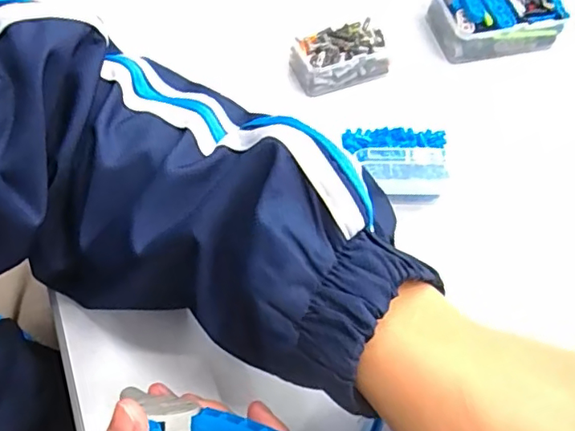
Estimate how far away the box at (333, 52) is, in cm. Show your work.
Opposite edges: (291, 73), (386, 43)
True span ≈ 7.4 cm
Apparent span = √((386 − 291)² + (73 − 43)²) = 100 px
Focal length ≈ 560 px
Depth = focal length × true span / apparent span = 560 × 7.4 / 100 = 41.4 cm
